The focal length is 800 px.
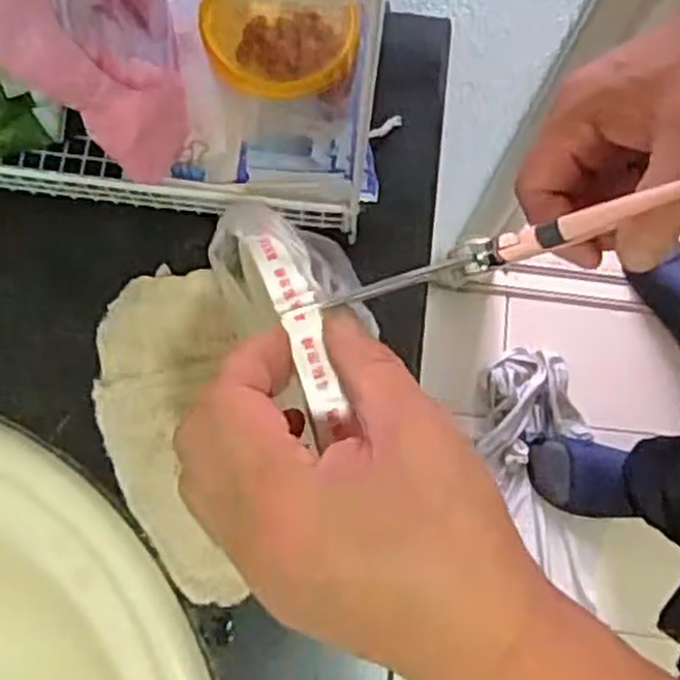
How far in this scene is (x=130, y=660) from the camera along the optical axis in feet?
1.48

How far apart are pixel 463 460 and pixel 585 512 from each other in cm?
101.3

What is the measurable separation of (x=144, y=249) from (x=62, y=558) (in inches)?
7.47

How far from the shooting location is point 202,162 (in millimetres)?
471

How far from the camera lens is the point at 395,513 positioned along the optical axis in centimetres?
27.1

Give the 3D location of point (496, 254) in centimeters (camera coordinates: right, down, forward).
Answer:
(6.6, -3.7, 33.4)

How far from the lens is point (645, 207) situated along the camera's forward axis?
31.6 centimetres

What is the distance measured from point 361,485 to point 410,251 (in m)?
0.28

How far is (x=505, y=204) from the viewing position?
2.954 feet

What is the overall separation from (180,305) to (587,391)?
36.93 inches

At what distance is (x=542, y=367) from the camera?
1274mm

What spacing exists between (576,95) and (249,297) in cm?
18.1

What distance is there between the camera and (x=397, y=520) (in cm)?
27.0

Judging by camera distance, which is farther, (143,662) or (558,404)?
(558,404)

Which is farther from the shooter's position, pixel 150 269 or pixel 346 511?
pixel 150 269

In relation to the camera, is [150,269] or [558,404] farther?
[558,404]

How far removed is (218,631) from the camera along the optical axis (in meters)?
0.48

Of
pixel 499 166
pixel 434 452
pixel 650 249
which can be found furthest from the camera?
pixel 499 166

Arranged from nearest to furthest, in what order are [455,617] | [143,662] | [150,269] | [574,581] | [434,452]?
1. [455,617]
2. [434,452]
3. [143,662]
4. [150,269]
5. [574,581]

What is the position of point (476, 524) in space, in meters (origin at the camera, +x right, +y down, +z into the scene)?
(0.047, 0.062, 0.279)

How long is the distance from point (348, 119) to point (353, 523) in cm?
28.1

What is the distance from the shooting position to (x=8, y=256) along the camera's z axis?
0.51 meters

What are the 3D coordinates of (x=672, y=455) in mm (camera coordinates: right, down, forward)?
(427, 145, 1034)
